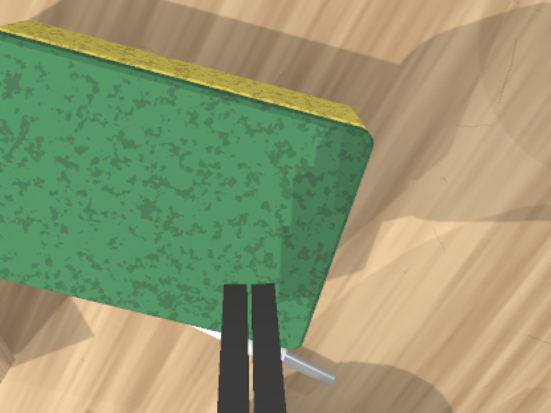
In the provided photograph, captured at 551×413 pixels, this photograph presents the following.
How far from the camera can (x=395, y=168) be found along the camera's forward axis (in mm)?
163

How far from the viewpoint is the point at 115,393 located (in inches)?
7.35

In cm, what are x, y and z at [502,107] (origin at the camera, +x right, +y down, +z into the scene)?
(5.7, -2.5, 15.8)

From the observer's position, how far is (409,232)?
0.17 m

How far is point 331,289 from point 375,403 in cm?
4.3

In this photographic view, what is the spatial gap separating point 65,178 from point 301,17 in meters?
0.07

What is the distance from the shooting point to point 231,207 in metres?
0.13

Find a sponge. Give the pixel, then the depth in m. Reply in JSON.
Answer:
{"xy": [147, 178], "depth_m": 0.130}

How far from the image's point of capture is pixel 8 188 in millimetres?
130

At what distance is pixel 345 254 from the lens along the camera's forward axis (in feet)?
0.56

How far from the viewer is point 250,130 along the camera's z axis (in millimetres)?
127

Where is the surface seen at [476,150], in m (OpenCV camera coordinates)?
(0.052, -0.015, 0.162)

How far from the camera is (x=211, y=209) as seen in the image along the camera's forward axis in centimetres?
13.3

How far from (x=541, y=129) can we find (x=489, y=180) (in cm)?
1.8
